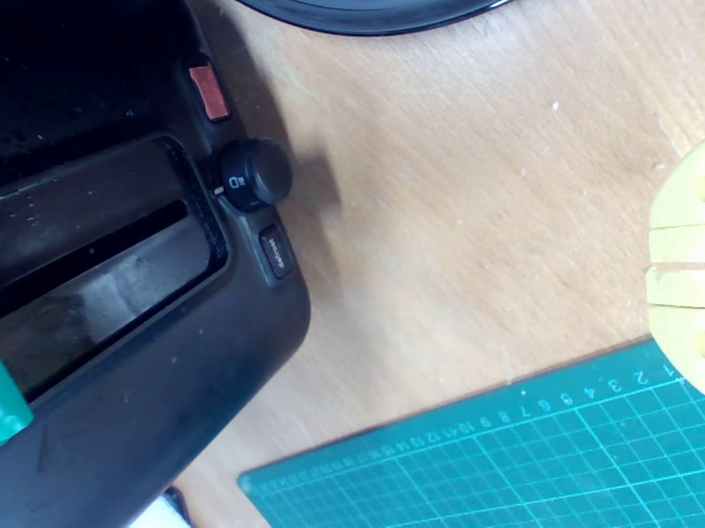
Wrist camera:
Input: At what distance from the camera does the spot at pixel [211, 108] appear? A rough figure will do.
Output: 22 centimetres.
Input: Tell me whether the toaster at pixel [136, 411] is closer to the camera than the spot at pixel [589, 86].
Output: Yes.
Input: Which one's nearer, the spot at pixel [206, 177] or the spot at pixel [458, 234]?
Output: The spot at pixel [206, 177].
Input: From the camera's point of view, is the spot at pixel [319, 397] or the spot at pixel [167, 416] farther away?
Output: The spot at pixel [319, 397].
